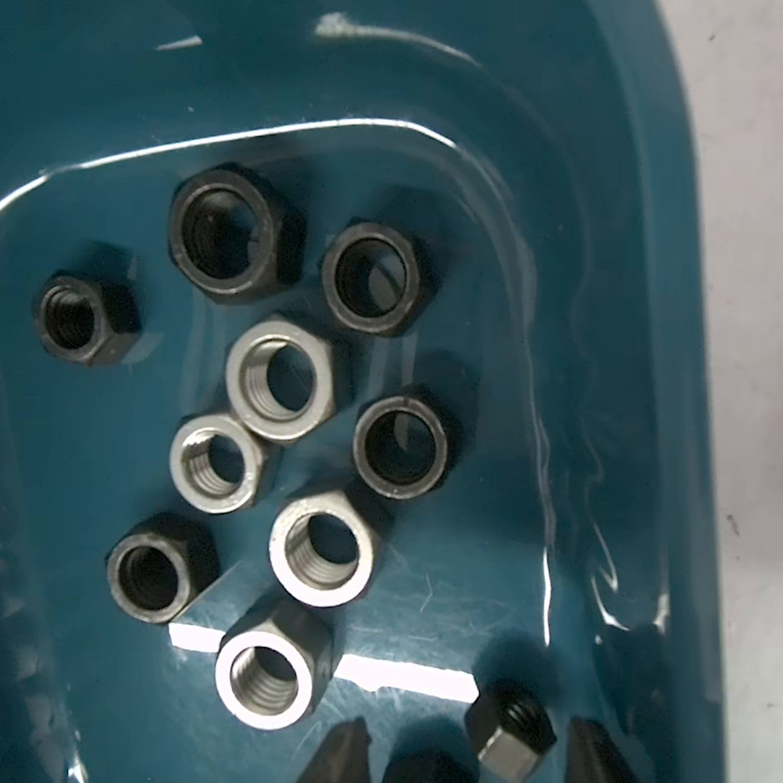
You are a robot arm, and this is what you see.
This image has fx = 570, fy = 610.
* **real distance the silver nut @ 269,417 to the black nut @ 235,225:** 3.8 cm.
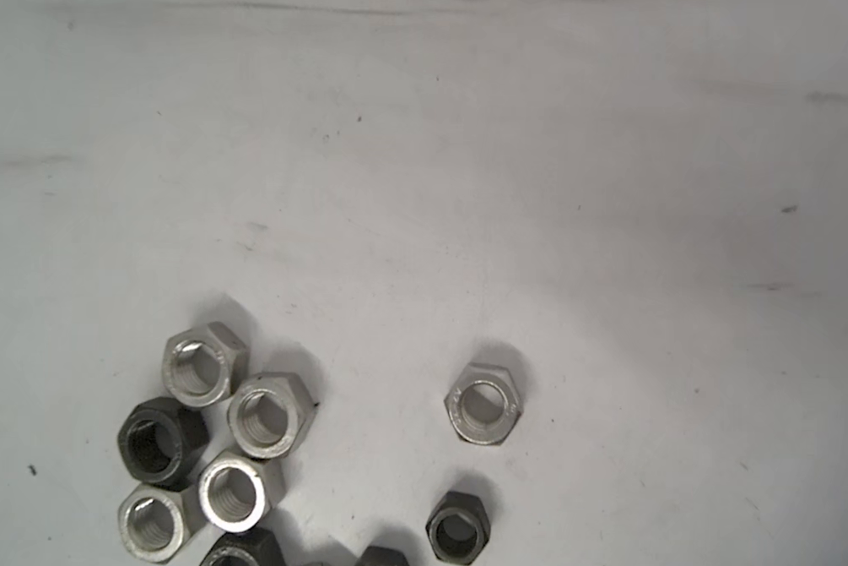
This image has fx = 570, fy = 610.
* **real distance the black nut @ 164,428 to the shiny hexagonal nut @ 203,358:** 2.6 cm.
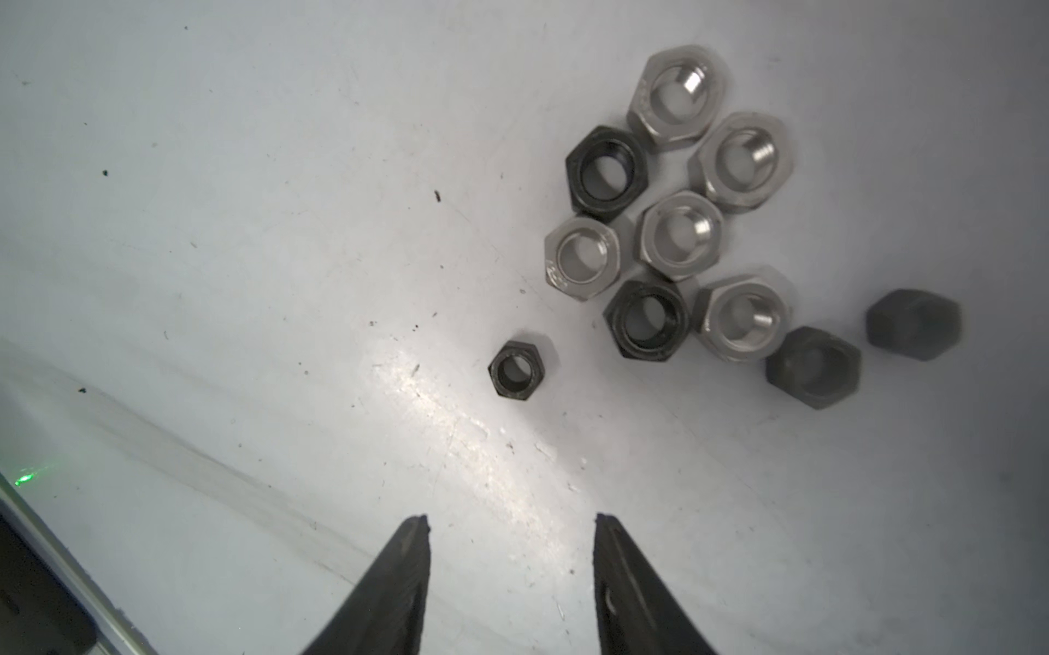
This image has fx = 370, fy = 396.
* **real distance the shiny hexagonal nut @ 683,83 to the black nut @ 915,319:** 9.5 cm.
